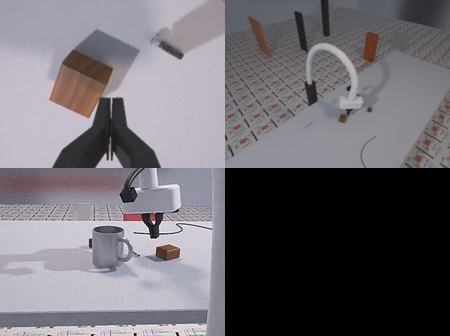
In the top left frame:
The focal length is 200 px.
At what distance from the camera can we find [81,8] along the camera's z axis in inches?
5.97

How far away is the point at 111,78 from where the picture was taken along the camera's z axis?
0.606 ft

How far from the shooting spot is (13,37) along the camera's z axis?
18.0cm

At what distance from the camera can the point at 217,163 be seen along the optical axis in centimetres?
22.0

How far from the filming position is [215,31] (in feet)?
0.465

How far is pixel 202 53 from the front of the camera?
15.4cm

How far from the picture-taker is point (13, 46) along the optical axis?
0.610 ft

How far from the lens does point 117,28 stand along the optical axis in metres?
0.156
